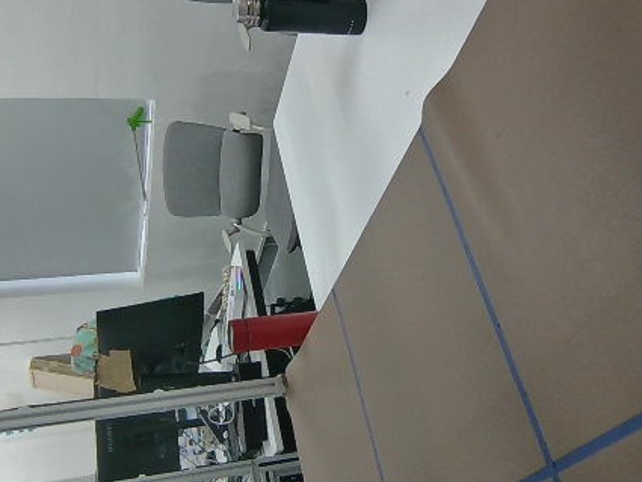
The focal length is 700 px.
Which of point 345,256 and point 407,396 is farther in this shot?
point 345,256

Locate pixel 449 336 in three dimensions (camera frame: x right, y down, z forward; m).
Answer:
(0.144, 0.107, 0.787)

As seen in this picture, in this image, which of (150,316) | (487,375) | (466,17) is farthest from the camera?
(150,316)

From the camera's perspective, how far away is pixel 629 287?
1.709 ft

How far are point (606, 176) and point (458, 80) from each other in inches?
9.38

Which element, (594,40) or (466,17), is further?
(466,17)

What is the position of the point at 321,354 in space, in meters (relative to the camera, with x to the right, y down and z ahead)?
(0.000, 0.196, 1.223)

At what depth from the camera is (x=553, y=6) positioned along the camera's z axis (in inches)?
22.59

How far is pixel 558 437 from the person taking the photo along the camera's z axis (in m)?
0.616

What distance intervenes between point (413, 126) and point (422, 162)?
0.254m

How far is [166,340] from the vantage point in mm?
2194

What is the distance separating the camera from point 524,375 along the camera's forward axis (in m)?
0.656

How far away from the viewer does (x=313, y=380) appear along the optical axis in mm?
1280

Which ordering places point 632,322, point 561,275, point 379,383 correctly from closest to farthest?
point 632,322 < point 561,275 < point 379,383

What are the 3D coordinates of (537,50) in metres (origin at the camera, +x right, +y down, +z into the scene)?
(0.189, -0.166, 0.600)

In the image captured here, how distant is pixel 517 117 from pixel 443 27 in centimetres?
37.1

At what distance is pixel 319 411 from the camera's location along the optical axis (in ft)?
4.115

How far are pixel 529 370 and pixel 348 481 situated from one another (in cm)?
57.7

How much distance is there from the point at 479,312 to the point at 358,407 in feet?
1.333

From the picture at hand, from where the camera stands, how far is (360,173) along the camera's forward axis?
1.276 meters

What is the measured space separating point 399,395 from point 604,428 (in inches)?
15.44

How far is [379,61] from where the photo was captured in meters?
1.160

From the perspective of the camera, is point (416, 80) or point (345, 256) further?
point (345, 256)
